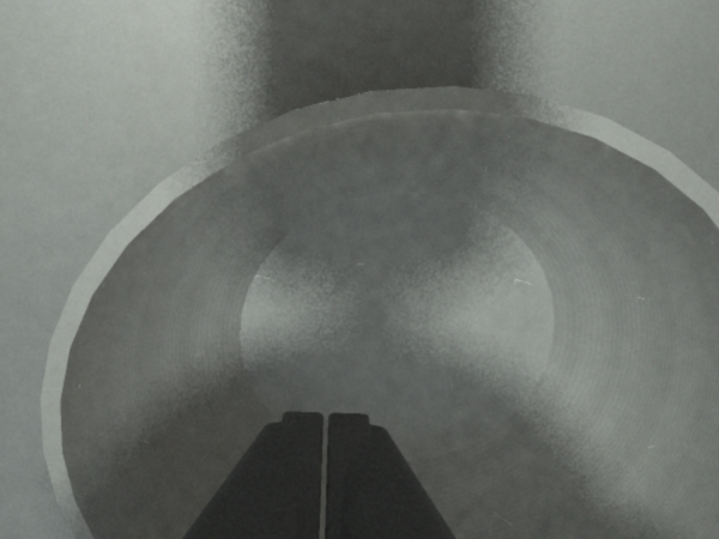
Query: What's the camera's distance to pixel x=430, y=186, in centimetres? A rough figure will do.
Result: 14
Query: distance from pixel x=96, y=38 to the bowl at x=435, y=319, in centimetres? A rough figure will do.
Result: 8
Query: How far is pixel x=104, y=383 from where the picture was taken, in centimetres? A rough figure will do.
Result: 13
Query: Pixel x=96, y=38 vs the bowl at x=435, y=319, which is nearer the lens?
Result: pixel x=96, y=38
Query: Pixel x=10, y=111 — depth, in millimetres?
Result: 140
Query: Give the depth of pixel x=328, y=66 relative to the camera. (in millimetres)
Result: 140
